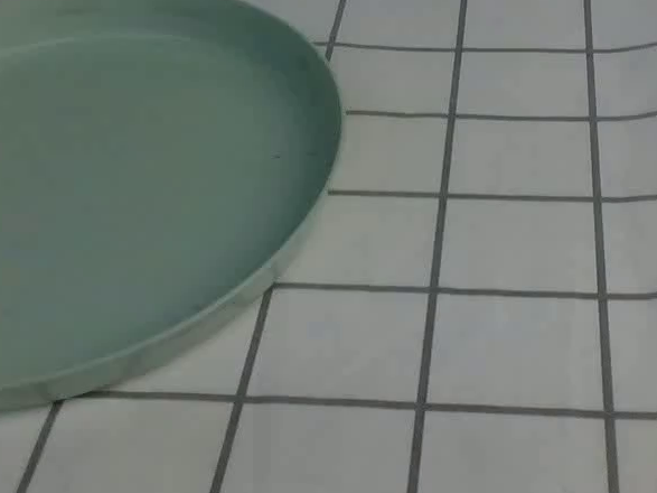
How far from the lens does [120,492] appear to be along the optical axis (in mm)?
256

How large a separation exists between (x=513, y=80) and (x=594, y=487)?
16.2 centimetres

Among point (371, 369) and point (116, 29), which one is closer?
point (371, 369)

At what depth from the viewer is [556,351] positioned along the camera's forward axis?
0.883 ft

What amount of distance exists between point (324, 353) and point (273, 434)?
1.09 inches

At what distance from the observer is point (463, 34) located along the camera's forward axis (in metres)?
0.377

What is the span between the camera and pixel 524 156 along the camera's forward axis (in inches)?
12.77

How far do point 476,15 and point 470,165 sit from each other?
0.087 m

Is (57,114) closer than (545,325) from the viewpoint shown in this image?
No

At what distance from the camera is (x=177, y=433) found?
266 millimetres

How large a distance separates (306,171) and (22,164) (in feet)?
0.314

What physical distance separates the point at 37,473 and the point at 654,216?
186 millimetres

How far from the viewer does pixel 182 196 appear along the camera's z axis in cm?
32.4

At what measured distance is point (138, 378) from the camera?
281 mm

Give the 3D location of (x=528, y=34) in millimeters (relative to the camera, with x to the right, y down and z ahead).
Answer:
(74, -79, 372)

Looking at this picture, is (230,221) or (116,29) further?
(116,29)

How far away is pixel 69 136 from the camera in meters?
0.352

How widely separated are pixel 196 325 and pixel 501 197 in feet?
0.336

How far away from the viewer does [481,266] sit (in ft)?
0.962

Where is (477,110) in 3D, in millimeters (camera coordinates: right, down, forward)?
(51, -47, 344)

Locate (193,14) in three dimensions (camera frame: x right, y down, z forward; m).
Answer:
(-0.049, -0.085, 0.377)
